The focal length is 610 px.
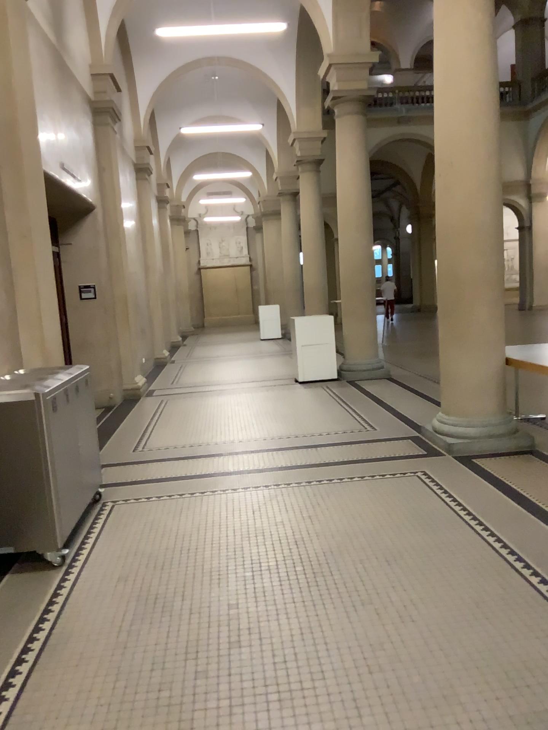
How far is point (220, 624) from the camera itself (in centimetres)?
269

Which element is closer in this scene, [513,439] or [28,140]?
[28,140]

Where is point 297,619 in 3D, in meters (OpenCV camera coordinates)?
(0.10, 1.14, 2.69)

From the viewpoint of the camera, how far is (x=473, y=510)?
374cm

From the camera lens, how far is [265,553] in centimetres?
338

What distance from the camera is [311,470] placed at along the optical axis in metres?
4.73

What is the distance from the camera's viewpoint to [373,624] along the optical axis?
2.61 meters

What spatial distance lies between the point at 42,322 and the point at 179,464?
157 centimetres

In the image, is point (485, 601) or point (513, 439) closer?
point (485, 601)

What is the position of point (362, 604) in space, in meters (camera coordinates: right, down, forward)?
(0.40, 1.11, 2.77)

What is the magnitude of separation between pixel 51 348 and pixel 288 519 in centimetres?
251

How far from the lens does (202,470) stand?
479 cm

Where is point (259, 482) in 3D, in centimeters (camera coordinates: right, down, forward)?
(-12, 90, 457)

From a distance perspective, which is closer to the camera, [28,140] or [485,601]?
[485,601]

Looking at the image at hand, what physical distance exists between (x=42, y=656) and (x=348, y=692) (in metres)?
1.29

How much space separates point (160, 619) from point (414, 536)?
149 cm

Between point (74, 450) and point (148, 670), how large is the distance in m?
1.77

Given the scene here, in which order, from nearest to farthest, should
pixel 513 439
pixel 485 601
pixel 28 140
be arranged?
pixel 485 601
pixel 28 140
pixel 513 439

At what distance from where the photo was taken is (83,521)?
390 cm

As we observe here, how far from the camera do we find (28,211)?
459 cm

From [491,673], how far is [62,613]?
6.29ft

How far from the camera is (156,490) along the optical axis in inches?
178

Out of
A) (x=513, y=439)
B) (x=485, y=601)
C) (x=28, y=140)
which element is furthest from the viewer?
(x=513, y=439)
